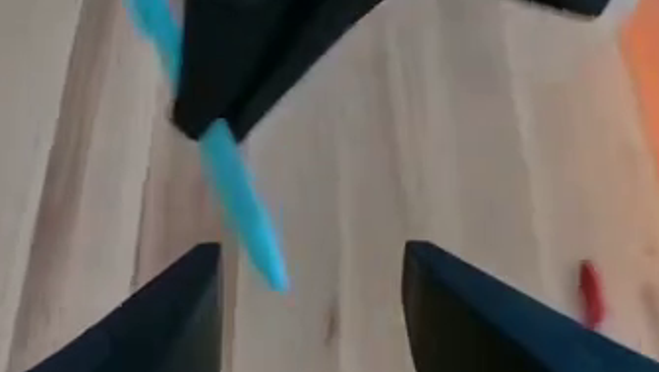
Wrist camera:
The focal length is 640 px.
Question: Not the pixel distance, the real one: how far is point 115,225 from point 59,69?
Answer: 0.086 m

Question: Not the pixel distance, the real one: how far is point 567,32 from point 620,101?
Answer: 0.047 m

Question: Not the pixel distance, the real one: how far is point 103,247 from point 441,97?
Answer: 0.178 m

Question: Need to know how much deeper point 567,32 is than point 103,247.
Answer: 0.094 m

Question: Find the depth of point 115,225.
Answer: 0.269 m

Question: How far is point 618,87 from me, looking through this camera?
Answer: 0.348 m

